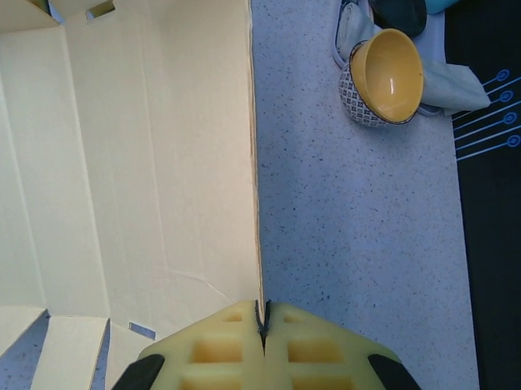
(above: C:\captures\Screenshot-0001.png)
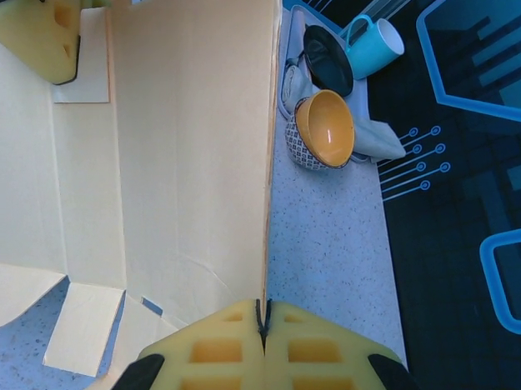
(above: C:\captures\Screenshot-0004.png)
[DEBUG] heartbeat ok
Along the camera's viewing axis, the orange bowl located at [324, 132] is 20.1 in out.
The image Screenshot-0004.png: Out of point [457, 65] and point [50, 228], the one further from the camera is point [457, 65].
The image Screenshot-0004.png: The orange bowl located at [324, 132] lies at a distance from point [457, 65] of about 11.2 in.
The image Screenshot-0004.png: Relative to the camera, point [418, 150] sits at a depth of 23.4 in.
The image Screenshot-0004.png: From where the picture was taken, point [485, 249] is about 18.4 in away.
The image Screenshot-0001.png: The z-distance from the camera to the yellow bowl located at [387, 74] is 17.1 in.
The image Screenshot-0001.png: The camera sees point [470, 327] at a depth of 18.3 in.
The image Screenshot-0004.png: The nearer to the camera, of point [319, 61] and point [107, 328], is point [107, 328].
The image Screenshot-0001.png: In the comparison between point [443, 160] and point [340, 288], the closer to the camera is point [340, 288].
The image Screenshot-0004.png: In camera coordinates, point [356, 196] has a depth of 23.0 in.
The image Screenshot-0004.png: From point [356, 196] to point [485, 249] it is 8.2 in.
